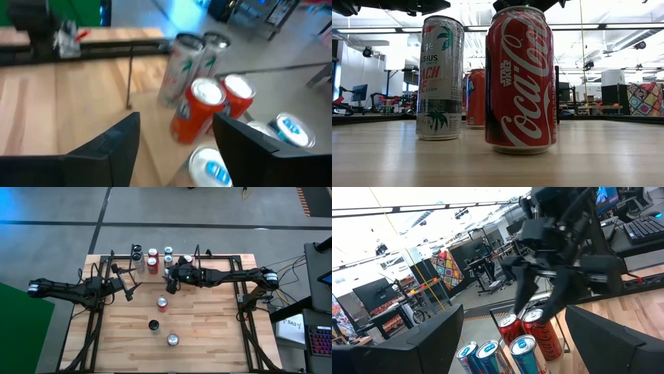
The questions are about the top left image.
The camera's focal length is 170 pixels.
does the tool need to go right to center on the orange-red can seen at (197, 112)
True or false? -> true
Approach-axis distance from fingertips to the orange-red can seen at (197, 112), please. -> approximately 128 mm
